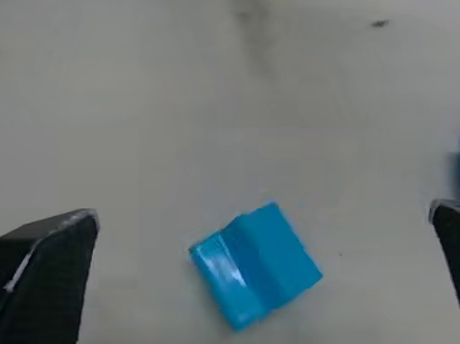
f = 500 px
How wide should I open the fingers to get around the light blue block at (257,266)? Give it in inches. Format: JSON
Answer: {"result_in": 1.3}
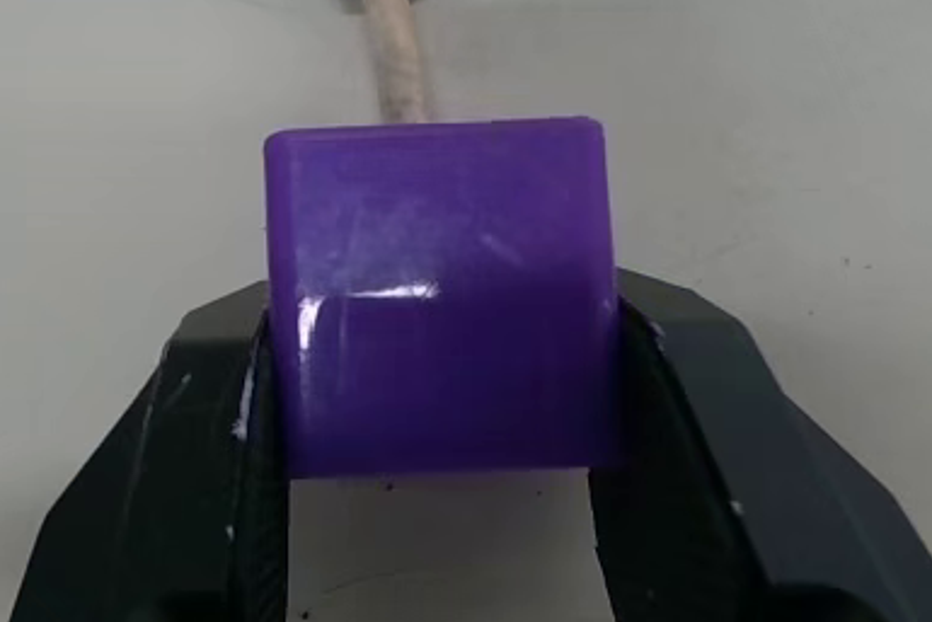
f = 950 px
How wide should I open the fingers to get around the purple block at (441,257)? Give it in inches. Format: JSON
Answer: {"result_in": 1.1}
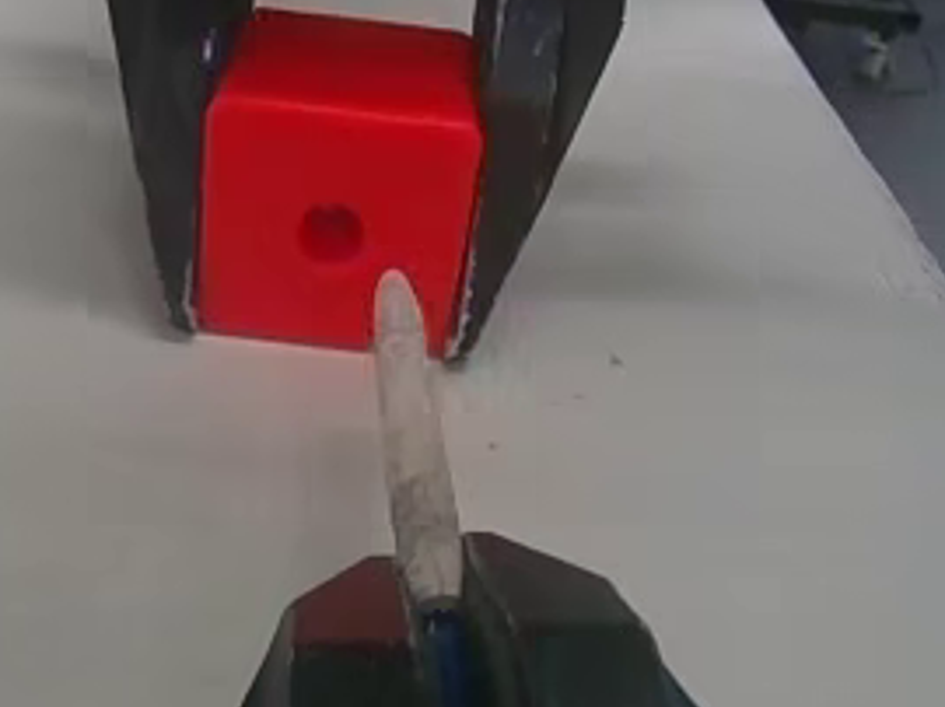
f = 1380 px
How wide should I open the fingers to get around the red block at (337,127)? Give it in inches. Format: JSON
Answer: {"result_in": 1.1}
